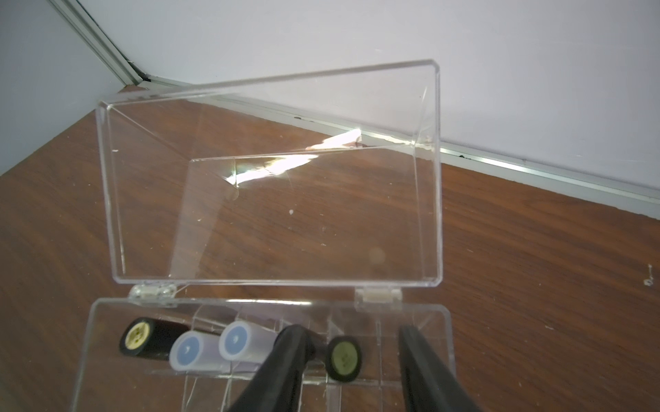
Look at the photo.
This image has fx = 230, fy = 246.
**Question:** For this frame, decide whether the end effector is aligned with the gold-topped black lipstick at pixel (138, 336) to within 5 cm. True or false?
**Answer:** false

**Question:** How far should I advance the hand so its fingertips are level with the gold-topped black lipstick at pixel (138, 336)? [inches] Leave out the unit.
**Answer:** 0.8

